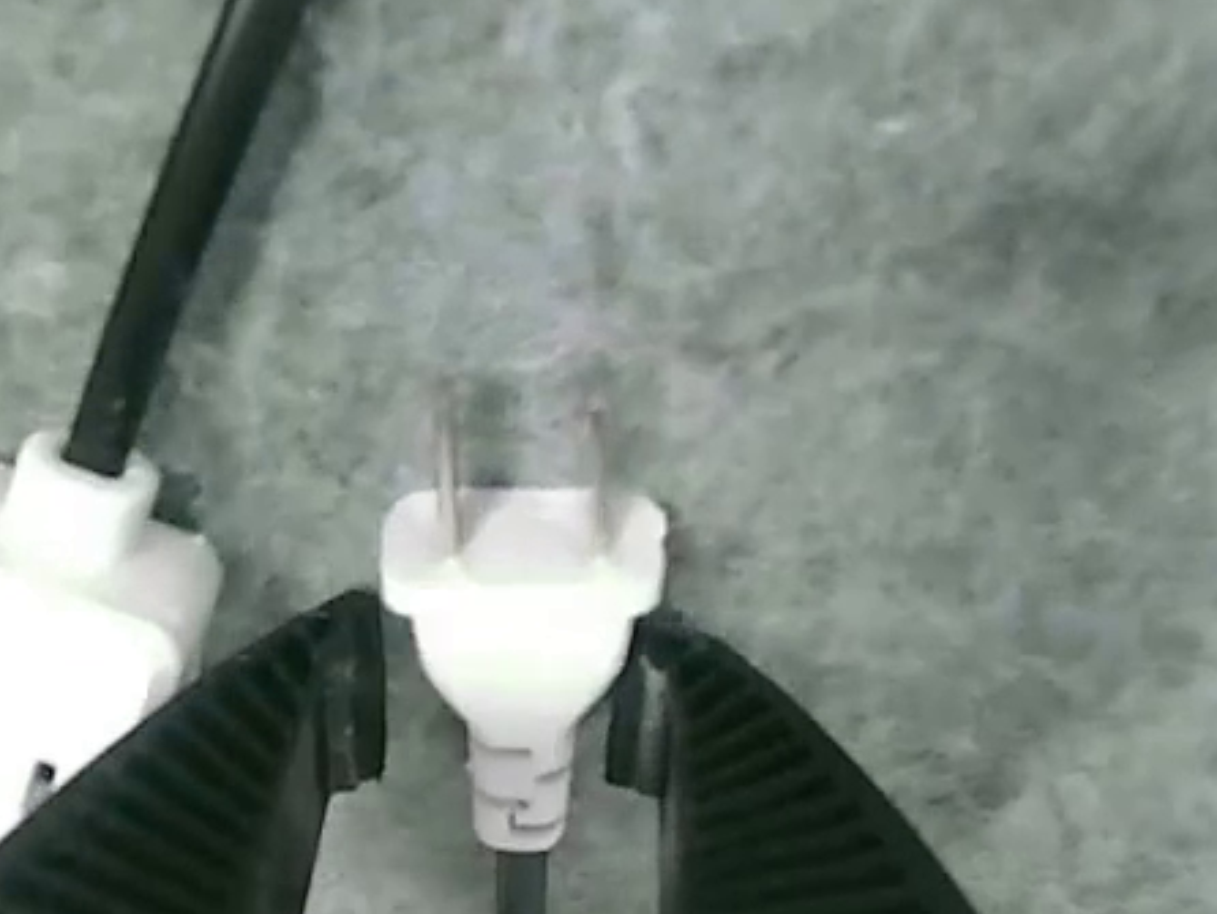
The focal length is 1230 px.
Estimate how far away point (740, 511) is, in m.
0.108
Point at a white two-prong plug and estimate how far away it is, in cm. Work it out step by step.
Location: (522, 587)
Edge pixels: (382, 586), (611, 680)
Size in the image = sqrt((611 - 382)^2 + (680 - 586)^2) = 248 px
Physical size ≈ 2.2 cm
Depth = focal length * physical size / size in the image = 1230 * 2.2 / 248 = 10.9 cm
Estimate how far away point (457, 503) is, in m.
0.108
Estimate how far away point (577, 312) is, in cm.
10.0
